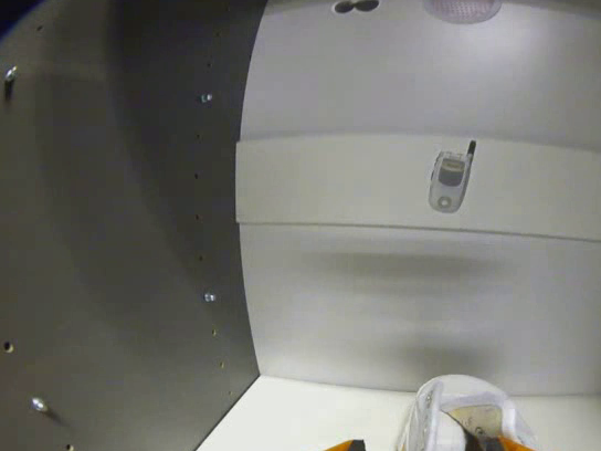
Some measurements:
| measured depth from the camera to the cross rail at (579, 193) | 18.9 centimetres |
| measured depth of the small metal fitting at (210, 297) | 25.5 centimetres |
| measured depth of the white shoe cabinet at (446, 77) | 22.1 centimetres |
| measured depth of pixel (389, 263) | 24.7 centimetres |
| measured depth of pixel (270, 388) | 28.3 centimetres |
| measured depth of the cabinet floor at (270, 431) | 22.2 centimetres |
